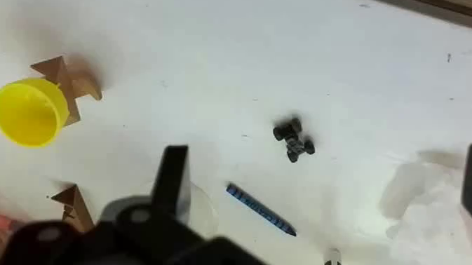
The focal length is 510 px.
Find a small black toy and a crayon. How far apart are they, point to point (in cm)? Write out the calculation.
Small black toy: at (293, 139), depth ≈ 47.1 cm
Crayon: at (262, 209), depth ≈ 51.1 cm
Difference in the image plane ≈ 7.8 cm
Depth difference = 51.1 - 47.1 = 4.0 cm
Distance = sqrt(difference in the image plane^2 + depth difference^2) = sqrt(7.8^2 + 4.0^2) = 8.8 cm
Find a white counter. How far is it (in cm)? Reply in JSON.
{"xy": [217, 35], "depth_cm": 45.7}
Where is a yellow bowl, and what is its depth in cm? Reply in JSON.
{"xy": [27, 113], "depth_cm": 44.6}
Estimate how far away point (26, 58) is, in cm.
49.3
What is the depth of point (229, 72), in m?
0.468
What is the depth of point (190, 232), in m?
0.107
